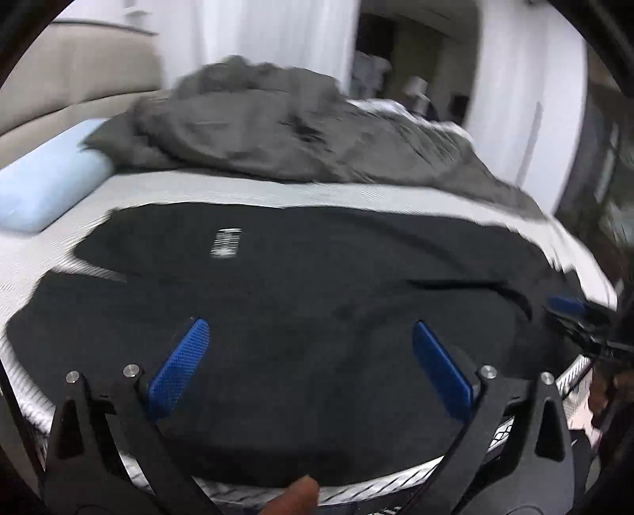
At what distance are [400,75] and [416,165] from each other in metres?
4.046

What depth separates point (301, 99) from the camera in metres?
0.677

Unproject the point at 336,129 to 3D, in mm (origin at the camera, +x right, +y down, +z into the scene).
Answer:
(68, -333, 600)

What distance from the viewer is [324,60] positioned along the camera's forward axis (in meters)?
1.382

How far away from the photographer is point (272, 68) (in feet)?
2.293

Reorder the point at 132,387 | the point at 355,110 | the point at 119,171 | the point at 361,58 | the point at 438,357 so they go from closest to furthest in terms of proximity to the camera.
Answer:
the point at 132,387 < the point at 438,357 < the point at 119,171 < the point at 355,110 < the point at 361,58

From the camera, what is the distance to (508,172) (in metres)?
1.845

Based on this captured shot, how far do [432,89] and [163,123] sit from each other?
4760 millimetres

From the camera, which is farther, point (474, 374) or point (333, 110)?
point (333, 110)

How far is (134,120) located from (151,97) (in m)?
0.081

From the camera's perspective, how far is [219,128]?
51.3cm

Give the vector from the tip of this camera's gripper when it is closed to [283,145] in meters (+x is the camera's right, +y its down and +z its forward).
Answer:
(-0.063, -0.285, 0.404)

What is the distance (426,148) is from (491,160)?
6.260 feet

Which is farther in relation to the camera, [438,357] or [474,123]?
[474,123]

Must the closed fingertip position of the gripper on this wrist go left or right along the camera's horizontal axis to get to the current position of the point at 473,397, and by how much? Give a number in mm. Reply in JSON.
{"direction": "right", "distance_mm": 51}

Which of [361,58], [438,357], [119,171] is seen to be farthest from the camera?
[361,58]

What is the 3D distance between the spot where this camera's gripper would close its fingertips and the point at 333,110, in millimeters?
687

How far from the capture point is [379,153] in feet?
2.028

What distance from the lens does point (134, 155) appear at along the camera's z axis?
520mm

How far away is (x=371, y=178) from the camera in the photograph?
0.579 m

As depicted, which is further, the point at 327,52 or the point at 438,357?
the point at 327,52

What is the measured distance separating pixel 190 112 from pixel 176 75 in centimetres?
140.1

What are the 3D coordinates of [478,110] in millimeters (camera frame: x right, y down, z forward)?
(1494, -1270, 1528)

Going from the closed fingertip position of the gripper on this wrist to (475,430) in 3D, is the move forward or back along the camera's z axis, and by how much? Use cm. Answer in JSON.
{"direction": "back", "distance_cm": 9.0}

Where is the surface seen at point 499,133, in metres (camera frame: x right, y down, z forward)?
(1.855, -1.169, 1.648)

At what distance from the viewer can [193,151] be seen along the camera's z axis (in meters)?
0.511

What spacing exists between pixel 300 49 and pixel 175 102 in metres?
1.380
